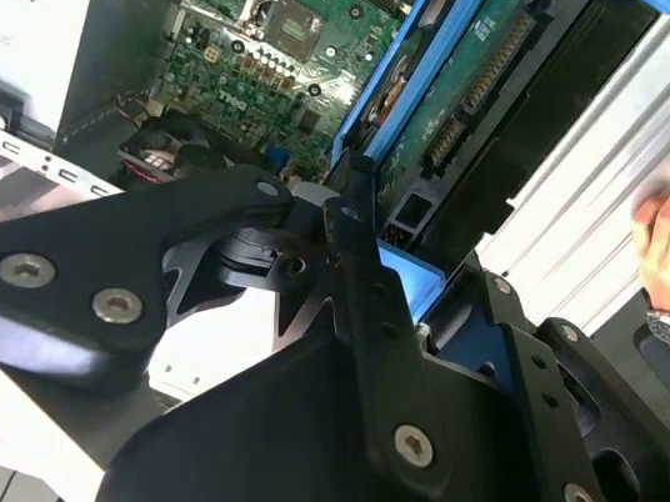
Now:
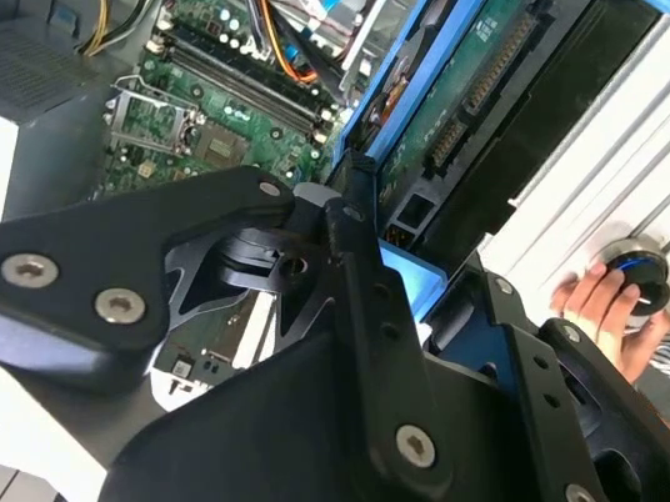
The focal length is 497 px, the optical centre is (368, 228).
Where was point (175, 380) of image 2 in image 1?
hidden
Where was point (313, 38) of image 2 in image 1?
out of view
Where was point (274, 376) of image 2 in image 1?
on the gripper
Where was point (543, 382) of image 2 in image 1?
on the gripper
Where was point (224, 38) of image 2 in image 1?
out of view
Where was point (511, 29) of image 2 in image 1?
moved
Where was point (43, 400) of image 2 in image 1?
on the gripper
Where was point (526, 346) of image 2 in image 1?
on the gripper
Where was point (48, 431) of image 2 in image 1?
on the gripper
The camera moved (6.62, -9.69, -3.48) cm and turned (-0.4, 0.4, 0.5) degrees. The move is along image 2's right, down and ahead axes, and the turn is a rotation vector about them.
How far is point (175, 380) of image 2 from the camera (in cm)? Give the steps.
In image 1: hidden, so can't triangulate
Estimated depth ≈ 38.0 cm
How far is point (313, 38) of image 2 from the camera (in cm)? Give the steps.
In image 1: out of view, so can't triangulate
Estimated depth ≈ 35.7 cm
